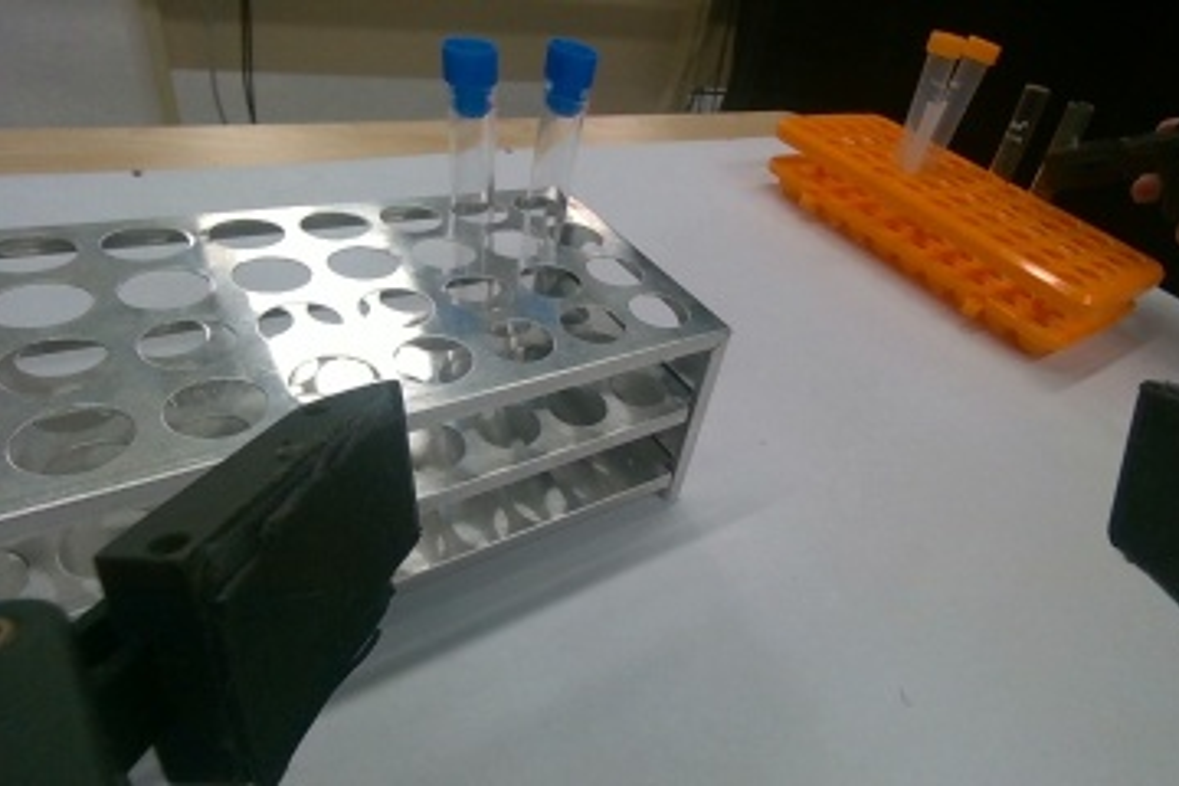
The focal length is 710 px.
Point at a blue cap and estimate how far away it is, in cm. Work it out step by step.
Pixel: (469, 54)
Opposite edges: (443, 76), (496, 76)
Apparent size = 496 - 443 = 53 px
Actual size ~ 1.5 cm
Distance = focal length * actual size / apparent size = 710 * 1.5 / 53 = 20.1 cm
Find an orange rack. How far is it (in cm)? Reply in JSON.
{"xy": [1026, 270], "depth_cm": 38.8}
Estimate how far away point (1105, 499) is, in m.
0.322
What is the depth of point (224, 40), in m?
1.293
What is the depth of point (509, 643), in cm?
20.1
